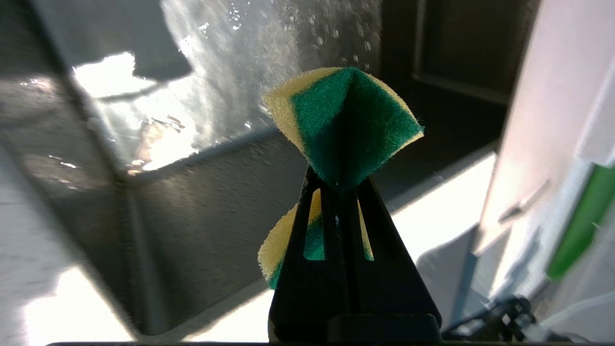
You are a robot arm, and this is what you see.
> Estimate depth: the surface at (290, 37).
15.3 inches.
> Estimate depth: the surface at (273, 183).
13.1 inches.
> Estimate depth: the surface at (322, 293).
3.0 inches.
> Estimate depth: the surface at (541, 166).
17.0 inches.
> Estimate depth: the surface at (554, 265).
29.9 inches.
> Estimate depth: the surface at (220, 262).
9.8 inches.
